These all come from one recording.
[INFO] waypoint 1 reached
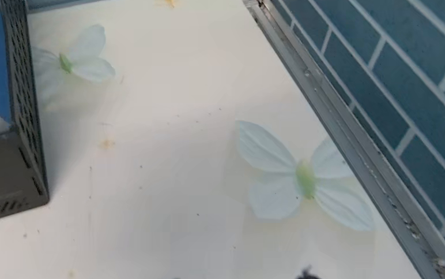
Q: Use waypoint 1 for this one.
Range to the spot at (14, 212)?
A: 278 mm
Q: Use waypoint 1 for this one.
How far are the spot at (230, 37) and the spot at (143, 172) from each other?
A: 176 mm
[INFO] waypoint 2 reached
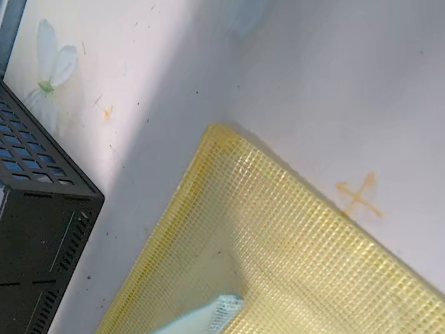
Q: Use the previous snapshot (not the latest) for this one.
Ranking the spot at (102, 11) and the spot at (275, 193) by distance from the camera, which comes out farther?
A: The spot at (102, 11)
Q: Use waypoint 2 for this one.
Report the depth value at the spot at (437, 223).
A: 217 mm
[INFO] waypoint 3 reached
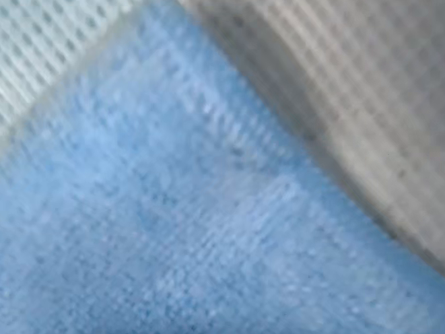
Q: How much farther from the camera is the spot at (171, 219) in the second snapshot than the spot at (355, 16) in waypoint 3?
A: 207 mm
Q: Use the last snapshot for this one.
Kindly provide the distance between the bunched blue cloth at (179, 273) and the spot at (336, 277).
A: 27 mm
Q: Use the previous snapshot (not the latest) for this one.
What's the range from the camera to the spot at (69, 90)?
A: 394 mm
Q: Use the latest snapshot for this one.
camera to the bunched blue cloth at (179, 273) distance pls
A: 77 mm
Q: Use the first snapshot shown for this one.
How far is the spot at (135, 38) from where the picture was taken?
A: 399 mm
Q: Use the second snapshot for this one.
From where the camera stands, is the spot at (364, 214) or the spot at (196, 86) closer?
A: The spot at (364, 214)
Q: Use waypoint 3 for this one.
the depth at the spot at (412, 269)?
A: 84 mm
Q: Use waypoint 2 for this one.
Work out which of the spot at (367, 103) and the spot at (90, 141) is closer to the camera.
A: The spot at (367, 103)
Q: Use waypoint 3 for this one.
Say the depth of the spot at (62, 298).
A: 75 mm
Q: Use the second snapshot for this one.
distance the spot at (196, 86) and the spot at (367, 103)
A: 113 mm
